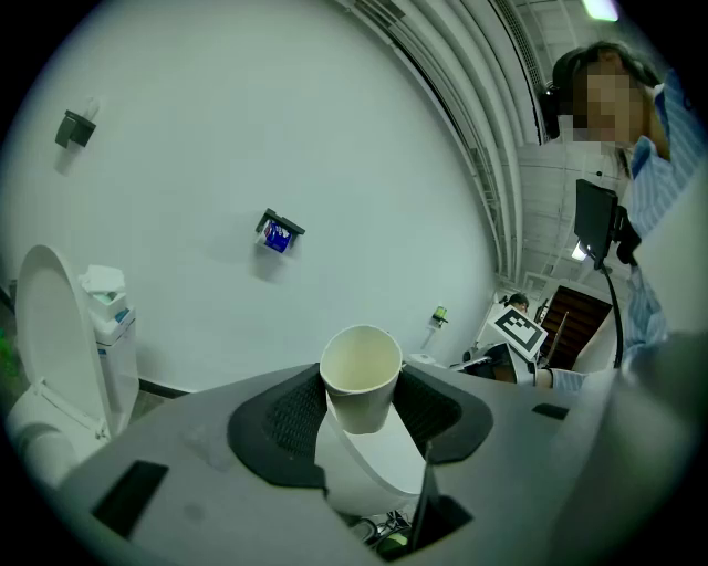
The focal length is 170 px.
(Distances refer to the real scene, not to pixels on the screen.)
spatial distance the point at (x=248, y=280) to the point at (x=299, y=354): 51.9 cm
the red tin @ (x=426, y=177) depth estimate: Not found
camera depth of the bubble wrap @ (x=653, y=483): Not visible
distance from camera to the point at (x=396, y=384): 8.5 cm
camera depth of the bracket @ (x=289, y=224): 60.7 cm
